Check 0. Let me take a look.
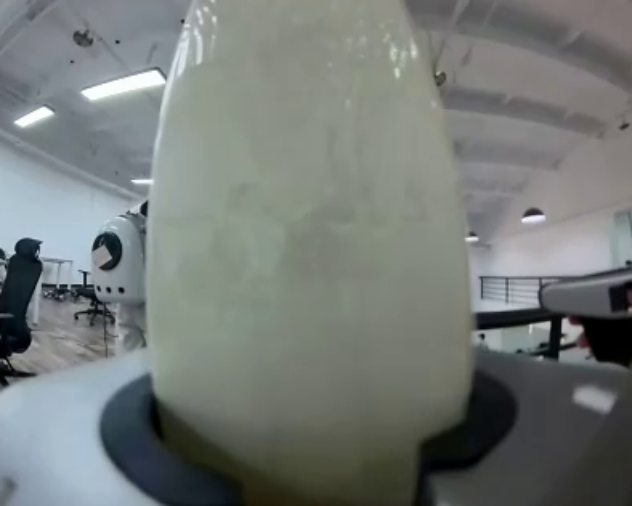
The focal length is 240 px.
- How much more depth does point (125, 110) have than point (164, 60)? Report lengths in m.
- around 0.91 meters
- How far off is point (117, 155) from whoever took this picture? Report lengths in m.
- around 4.64 meters
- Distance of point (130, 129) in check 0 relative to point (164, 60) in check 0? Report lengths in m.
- around 2.34 meters
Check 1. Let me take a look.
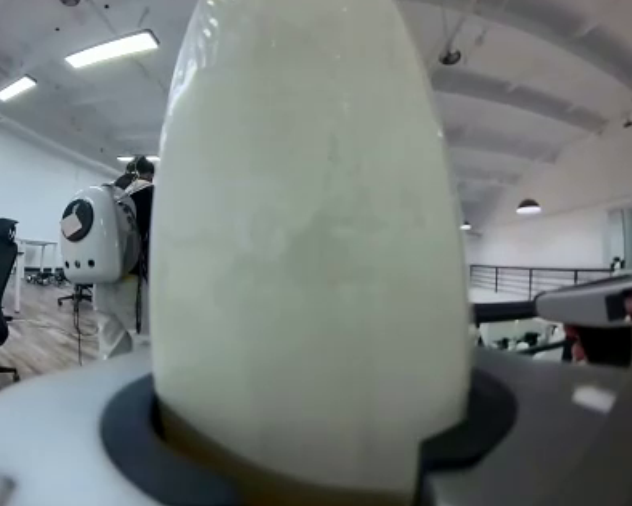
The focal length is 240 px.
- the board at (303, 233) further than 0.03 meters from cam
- yes
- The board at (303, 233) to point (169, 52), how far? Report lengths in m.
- around 3.89 meters
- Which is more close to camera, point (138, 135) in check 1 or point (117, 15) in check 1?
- point (117, 15) in check 1
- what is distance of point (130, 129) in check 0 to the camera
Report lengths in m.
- around 3.69 meters
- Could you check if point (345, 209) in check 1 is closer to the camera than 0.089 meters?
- yes
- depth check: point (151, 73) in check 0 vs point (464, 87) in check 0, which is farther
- point (464, 87) in check 0
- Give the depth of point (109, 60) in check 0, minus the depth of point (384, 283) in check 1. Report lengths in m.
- 1.89 meters
